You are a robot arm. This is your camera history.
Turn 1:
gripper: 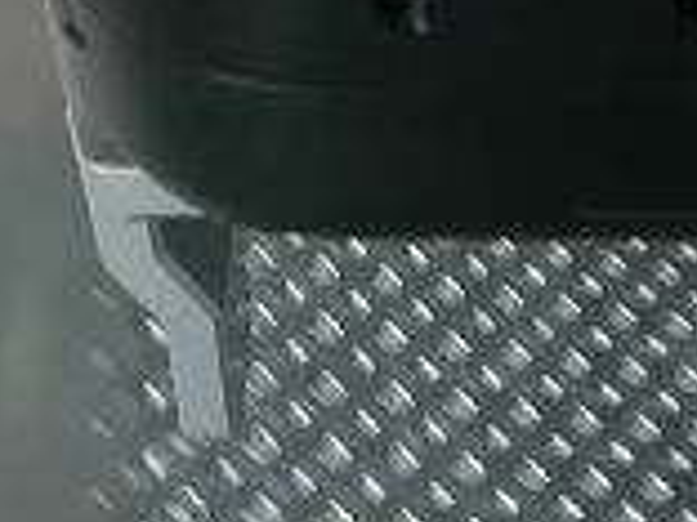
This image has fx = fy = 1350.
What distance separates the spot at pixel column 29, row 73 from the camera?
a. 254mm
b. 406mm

b. 406mm

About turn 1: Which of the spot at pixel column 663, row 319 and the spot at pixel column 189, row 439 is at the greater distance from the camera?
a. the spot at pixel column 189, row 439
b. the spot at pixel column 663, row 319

b. the spot at pixel column 663, row 319

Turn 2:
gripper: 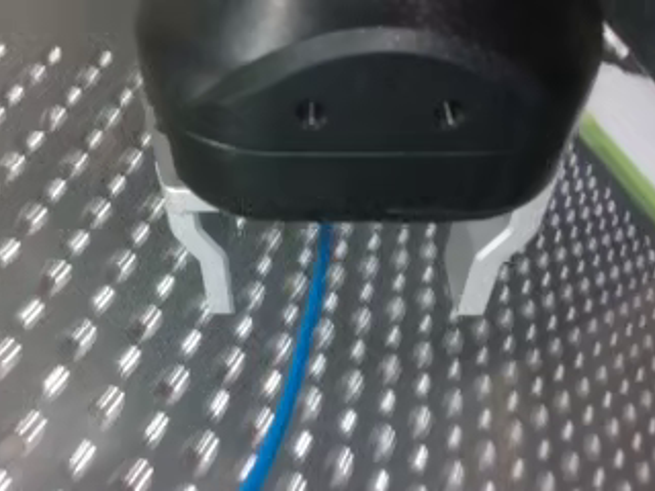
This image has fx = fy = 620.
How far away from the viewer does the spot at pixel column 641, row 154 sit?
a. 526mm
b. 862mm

a. 526mm

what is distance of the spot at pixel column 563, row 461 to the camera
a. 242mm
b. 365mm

a. 242mm

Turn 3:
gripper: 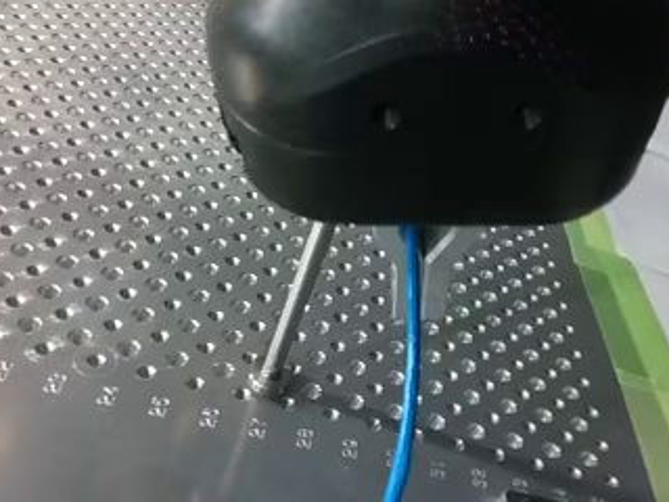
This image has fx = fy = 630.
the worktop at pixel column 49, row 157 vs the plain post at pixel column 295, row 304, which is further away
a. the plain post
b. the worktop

b. the worktop

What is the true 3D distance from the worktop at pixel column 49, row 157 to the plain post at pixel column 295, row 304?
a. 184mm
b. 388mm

a. 184mm

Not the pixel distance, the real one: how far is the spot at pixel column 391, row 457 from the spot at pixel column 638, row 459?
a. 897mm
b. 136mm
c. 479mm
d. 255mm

b. 136mm

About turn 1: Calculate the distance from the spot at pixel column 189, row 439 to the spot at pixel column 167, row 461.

9mm

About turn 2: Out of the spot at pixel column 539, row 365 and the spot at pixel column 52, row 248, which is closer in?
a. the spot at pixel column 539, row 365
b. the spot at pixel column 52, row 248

b. the spot at pixel column 52, row 248

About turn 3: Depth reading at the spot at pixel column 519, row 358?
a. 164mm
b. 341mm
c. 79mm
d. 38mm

b. 341mm

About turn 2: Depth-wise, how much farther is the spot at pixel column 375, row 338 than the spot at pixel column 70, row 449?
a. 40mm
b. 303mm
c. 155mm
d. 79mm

d. 79mm

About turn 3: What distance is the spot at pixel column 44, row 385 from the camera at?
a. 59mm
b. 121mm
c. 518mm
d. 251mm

d. 251mm

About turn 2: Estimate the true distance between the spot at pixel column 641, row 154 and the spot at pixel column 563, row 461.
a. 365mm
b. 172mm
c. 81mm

a. 365mm

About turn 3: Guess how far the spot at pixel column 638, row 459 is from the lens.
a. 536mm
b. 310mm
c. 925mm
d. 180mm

b. 310mm

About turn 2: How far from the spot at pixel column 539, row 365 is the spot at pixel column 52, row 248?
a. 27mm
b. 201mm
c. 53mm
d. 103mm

b. 201mm

